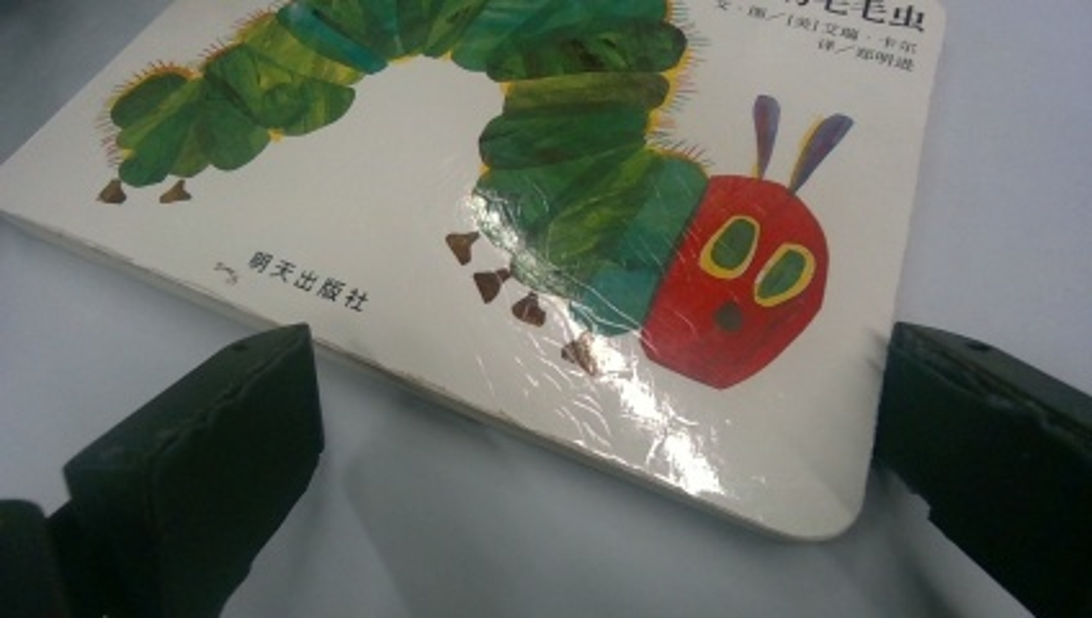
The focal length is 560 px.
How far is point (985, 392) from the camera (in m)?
0.066
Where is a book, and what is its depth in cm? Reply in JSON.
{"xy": [719, 426], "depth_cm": 8.1}
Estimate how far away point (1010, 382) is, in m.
0.065
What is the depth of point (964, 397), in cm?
6.8
